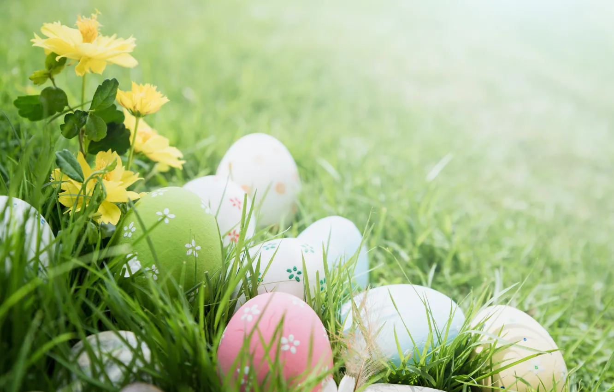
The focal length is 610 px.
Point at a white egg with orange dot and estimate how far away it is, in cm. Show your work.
Location: (264, 176)
Edges: (241, 138), (290, 220)
Span in pixels = √((290 − 241)² + (220 − 138)²) = 96 px
Physical span ≈ 5.8 cm
Distance from the camera = focal length × physical span / span in pixels = 610 × 5.8 / 96 = 36.9 cm
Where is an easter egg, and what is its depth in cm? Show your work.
Location: (405, 317)
Edges: (341, 314), (463, 323)
Span in pixels = √((463 − 341)² + (323 − 314)²) = 122 px
Physical span ≈ 5.5 cm
Distance from the camera = focal length × physical span / span in pixels = 610 × 5.5 / 122 = 27.5 cm
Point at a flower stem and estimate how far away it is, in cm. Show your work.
Location: (81, 130)
Edges: (83, 74), (83, 155)
Span in pixels = 155 − 74 = 81 px
Physical span ≈ 3.6 cm
Distance from the camera = focal length × physical span / span in pixels = 610 × 3.6 / 81 = 27.1 cm
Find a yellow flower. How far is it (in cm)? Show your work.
Location: (86, 45)
Edges: (35, 34), (136, 60)
Span in pixels = √((136 − 35)² + (60 − 34)²) = 104 px
Physical span ≈ 4.4 cm
Distance from the camera = focal length × physical span / span in pixels = 610 × 4.4 / 104 = 25.8 cm
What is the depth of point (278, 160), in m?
0.368
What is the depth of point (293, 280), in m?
0.281
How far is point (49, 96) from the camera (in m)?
0.260
